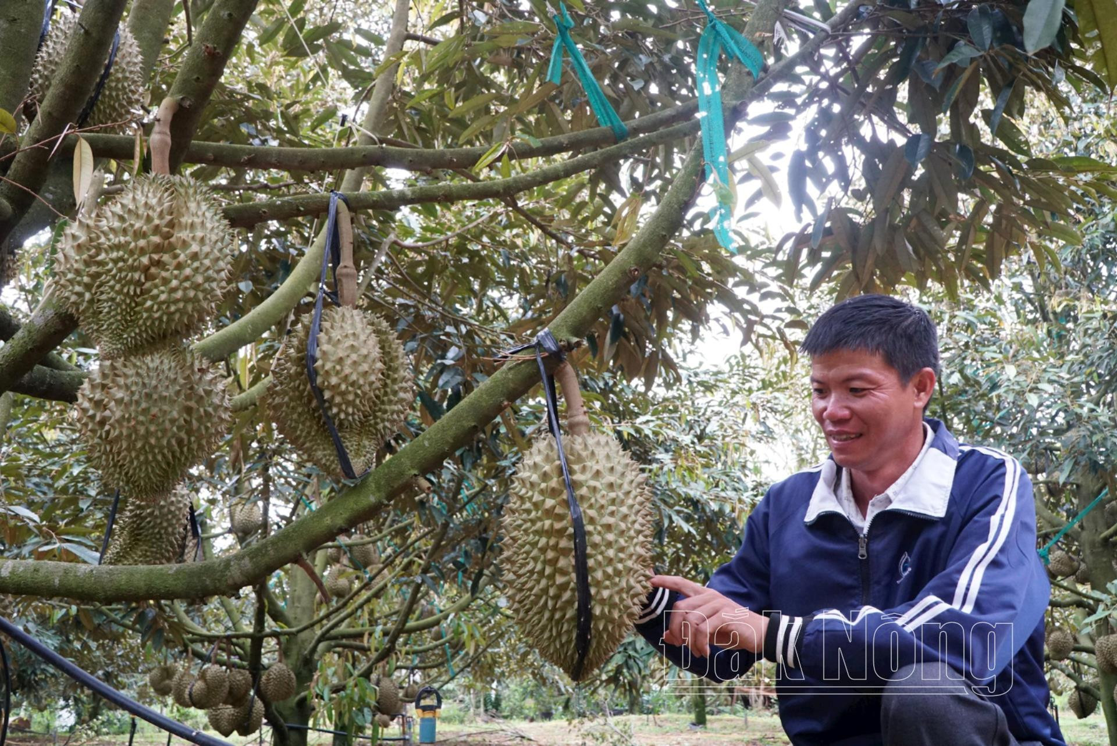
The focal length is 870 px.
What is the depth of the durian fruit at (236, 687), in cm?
488.7
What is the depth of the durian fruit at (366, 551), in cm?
532.4
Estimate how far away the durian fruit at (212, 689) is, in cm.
464.1
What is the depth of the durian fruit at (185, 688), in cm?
490.2
